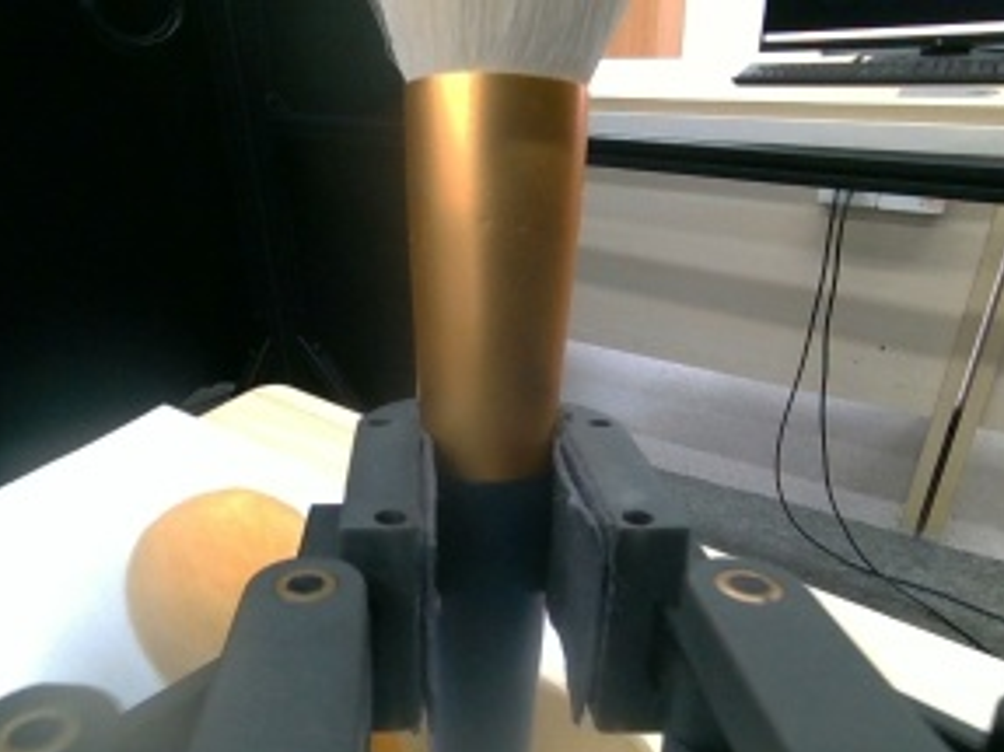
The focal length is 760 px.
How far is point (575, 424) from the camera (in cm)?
10.0
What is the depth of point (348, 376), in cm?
149.9
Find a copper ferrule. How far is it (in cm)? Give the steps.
Position in the image: (495, 124)
Endpoints: (496, 75), (496, 477)
Apparent size = 477 - 75 = 402 px
Real size ≈ 4.5 cm
Distance from the camera = focal length · real size / apparent size = 760 · 4.5 / 402 = 8.5 cm
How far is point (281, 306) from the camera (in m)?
1.442
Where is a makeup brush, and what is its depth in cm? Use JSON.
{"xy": [495, 57], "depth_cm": 7.7}
